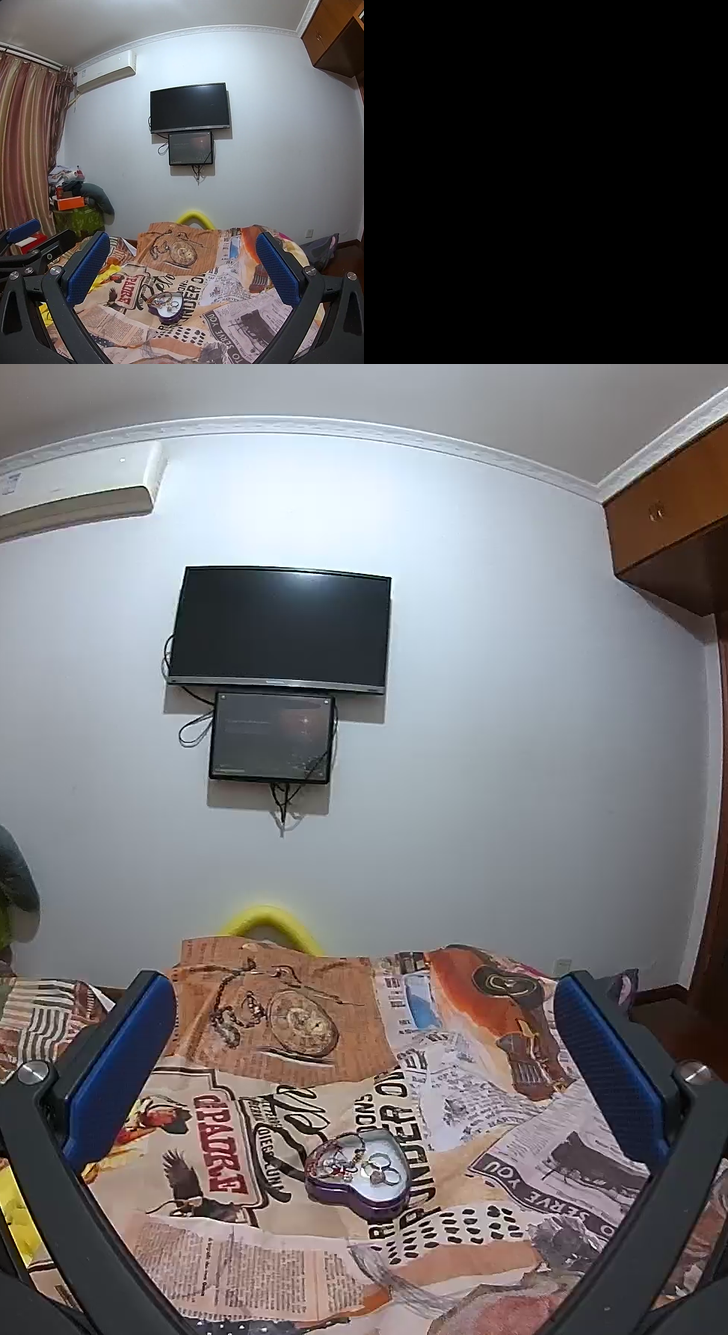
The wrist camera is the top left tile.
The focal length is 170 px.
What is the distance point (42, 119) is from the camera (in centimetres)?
142.3

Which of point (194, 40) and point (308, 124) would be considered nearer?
point (308, 124)

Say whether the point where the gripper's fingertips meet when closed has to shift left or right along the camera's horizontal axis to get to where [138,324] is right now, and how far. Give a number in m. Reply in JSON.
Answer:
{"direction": "left", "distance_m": 0.108}

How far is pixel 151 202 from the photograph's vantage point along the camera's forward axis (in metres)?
1.713

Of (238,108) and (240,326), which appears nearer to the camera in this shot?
(240,326)

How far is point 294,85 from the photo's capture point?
1.260 m

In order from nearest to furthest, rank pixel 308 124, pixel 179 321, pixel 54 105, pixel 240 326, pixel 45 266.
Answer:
pixel 45 266
pixel 240 326
pixel 179 321
pixel 308 124
pixel 54 105

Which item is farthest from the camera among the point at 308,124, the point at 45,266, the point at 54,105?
the point at 54,105

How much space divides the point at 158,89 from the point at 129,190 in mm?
1065

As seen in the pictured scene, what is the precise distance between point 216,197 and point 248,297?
3.938 feet

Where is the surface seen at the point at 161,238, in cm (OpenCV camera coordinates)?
(-9.8, 26.6, 78.9)

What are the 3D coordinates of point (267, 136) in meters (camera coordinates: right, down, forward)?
(0.772, -0.415, 1.396)

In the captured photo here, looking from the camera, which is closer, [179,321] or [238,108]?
[179,321]

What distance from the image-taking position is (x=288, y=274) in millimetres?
64

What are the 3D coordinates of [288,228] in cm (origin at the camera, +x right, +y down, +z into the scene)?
(104.7, 44.5, 142.4)

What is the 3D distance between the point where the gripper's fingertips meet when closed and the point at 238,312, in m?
0.365

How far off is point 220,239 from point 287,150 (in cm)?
107.5

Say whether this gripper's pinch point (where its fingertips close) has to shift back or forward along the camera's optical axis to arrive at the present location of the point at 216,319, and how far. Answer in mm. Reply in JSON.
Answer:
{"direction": "forward", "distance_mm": 171}

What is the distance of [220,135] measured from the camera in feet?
4.910

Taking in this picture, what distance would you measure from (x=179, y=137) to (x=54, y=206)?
1.434 m

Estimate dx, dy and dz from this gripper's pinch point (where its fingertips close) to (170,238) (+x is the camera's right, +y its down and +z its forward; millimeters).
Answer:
(-53, 233, 667)

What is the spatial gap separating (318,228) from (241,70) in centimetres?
179.4

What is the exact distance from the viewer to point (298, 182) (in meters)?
1.362

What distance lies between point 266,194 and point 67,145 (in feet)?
8.035

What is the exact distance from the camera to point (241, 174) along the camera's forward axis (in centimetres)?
148.8

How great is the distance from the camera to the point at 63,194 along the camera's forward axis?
1.434m

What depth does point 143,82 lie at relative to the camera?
1.611 metres
